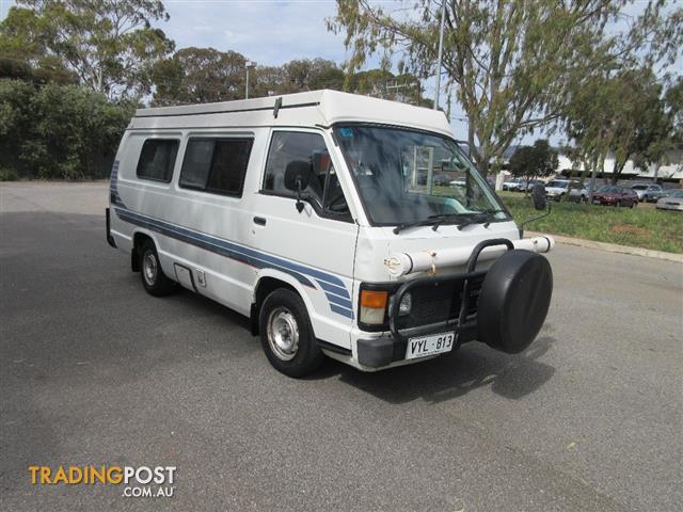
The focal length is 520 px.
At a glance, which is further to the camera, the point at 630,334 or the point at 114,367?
the point at 630,334

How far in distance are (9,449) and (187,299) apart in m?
3.34

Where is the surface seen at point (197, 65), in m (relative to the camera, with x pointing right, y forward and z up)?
(-16.94, 61.06, 22.49)

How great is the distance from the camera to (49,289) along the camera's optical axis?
649 cm

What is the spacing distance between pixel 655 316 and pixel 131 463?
6.53 meters

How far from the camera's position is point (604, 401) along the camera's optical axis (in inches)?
163

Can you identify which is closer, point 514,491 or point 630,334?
point 514,491

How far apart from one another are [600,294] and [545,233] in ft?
23.4

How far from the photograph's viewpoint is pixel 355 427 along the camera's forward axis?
11.6 ft

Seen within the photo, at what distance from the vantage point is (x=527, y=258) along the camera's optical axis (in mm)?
3627

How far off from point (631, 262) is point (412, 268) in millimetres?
9554

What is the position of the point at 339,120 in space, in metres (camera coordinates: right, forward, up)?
(-0.01, 3.91, 1.03)

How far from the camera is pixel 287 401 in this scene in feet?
12.6

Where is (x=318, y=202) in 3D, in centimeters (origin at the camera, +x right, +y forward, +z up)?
(-17, 385, 40)

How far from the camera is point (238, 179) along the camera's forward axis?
470 centimetres

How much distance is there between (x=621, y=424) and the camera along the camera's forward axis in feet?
12.5

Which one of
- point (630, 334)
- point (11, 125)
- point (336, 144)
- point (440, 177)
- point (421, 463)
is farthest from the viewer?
point (11, 125)

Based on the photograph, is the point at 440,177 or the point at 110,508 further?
the point at 440,177

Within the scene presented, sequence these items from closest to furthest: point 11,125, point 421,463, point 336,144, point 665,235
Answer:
point 421,463, point 336,144, point 665,235, point 11,125

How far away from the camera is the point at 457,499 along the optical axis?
111 inches

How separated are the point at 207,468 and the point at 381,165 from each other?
7.94ft

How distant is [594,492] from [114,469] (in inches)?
109

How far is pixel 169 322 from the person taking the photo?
18.0ft
